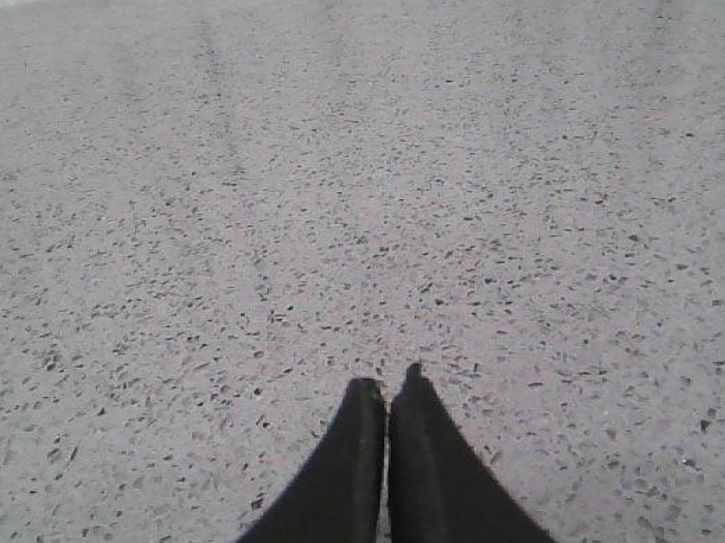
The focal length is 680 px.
Roughly how far is pixel [160, 532] from pixel [253, 137] in the actual scene?
Measured point to point, pixel [160, 532] and pixel [253, 137] are 0.19 metres apart.
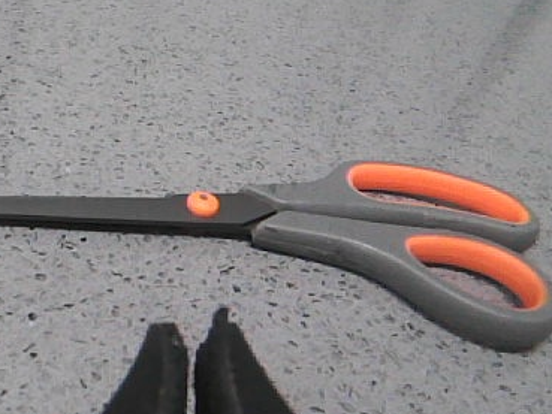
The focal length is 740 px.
Roughly how far is pixel [3, 381] from pixel [449, 251] in the actual scene?
Measured point to point, pixel [3, 381] and pixel [449, 251] are 0.14 metres apart.
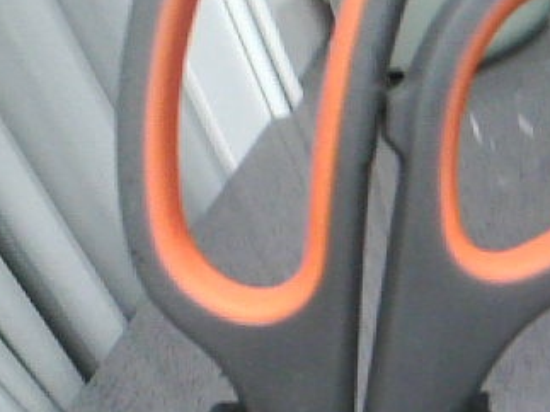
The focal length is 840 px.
Roughly how far is pixel [290, 191] from pixel [181, 234] in the actual scene?
Measured point to point, pixel [290, 191] and pixel [181, 234] are 0.68 metres apart.
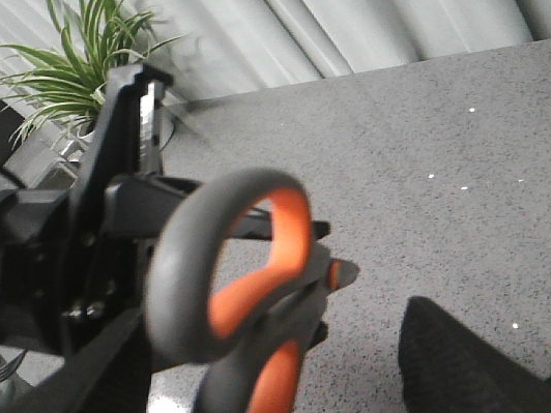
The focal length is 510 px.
Roughly how far is pixel [238, 96] from pixel [183, 142] in the actual scene?
Measured point to point, pixel [238, 96] and pixel [183, 142] are 0.15 metres apart.
